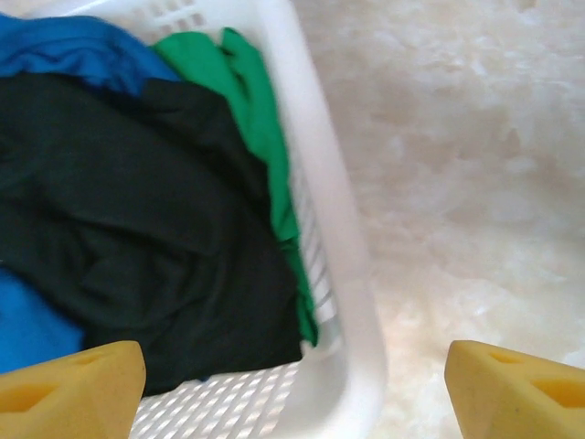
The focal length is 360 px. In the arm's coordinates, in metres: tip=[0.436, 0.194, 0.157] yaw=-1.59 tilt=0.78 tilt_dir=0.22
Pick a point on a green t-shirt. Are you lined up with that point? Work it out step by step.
Green t-shirt: pixel (230, 68)
Spot straight below the gripper: (346, 344)
Error right in the image: about -0.054 m
Error up in the image: about 0.159 m
Image right, in the arm's axes = (cos(yaw), sin(yaw)) = (cos(-1.59), sin(-1.59)) = (-0.019, -1.000)
Image up, in the arm's axes = (-sin(yaw), cos(yaw)) = (1.000, -0.019)
Move = error right * image right + error up * image up = -0.054 * (-0.019, -1.000) + 0.159 * (1.000, -0.019) = (0.160, 0.051) m
New position = tip + move = (0.436, 0.194) + (0.160, 0.051) = (0.596, 0.245) m
Distance to move = sqrt(0.160^2 + 0.051^2) = 0.168 m
Lined up (within 0.02 m)? 0.168 >= 0.02, so no
